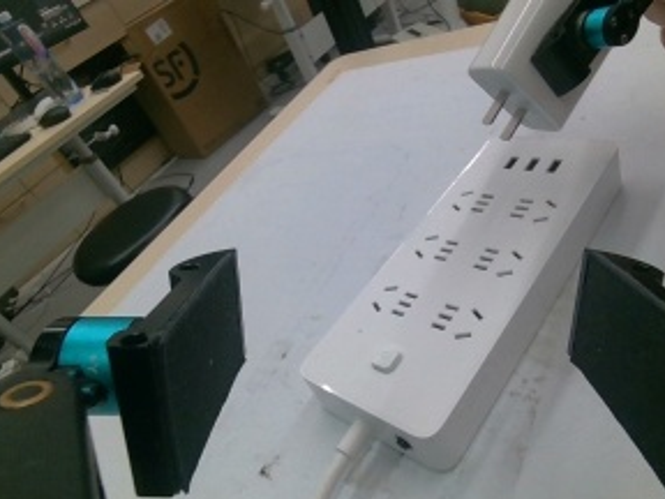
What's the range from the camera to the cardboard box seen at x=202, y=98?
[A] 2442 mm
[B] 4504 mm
A

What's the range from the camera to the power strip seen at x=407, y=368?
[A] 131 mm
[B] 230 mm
B

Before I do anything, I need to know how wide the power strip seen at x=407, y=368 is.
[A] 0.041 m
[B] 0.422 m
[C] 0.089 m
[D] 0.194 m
C

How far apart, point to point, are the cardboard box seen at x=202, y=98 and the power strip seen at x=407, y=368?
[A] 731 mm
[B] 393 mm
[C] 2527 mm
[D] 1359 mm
C

